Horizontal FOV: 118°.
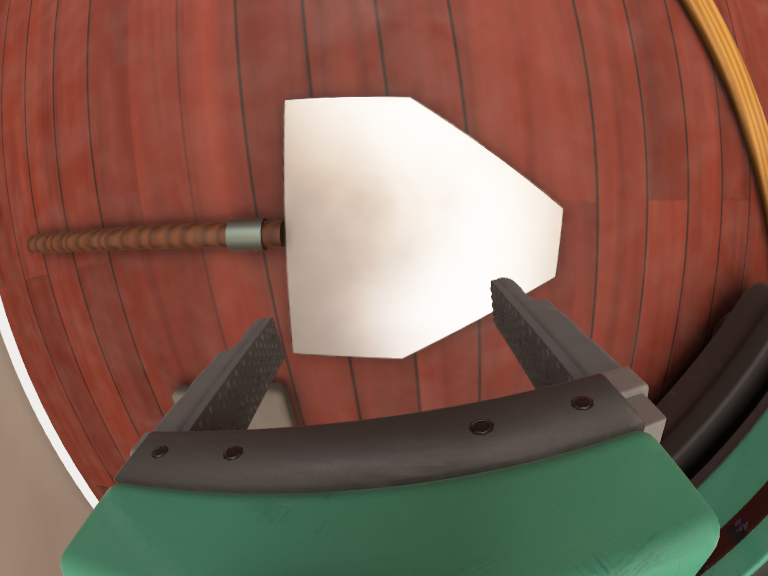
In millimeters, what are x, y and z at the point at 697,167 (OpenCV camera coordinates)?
(323, -124, 273)

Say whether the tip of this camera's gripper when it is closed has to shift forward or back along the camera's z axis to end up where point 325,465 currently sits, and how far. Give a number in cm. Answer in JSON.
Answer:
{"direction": "back", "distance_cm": 12.3}

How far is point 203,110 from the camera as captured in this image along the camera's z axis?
27.1 centimetres

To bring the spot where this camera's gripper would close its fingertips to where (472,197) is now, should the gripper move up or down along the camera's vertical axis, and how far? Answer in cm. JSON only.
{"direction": "up", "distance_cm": 8.7}

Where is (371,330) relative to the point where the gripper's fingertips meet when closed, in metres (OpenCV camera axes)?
(-0.010, 0.020, 0.131)

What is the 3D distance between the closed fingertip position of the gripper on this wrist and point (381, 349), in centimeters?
14.1

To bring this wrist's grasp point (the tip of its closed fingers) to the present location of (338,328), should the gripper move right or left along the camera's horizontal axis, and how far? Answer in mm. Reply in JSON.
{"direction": "left", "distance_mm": 39}

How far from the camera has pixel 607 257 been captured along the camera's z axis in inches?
12.02

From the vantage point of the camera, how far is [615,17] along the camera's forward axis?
0.234 meters

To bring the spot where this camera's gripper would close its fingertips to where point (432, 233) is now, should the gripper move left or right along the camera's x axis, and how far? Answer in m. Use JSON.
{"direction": "right", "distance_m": 0.039}

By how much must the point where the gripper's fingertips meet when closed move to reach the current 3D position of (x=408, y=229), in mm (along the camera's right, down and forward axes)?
(20, -62, 104)

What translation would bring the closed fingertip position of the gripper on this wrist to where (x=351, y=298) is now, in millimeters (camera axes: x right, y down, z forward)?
(-27, -8, 124)

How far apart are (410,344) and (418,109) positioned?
19.4 cm

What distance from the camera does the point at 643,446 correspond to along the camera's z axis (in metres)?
0.047

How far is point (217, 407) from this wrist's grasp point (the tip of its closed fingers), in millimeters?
94

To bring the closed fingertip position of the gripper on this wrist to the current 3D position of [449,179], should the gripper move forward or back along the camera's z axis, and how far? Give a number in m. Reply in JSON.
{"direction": "forward", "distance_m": 0.090}

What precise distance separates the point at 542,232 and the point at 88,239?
419 millimetres

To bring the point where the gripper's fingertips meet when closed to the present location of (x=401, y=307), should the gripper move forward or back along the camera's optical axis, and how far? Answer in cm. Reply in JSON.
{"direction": "forward", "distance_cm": 12.4}

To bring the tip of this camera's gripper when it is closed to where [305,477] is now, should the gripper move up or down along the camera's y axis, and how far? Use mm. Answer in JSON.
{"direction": "down", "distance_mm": 17}

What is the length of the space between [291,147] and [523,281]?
218mm
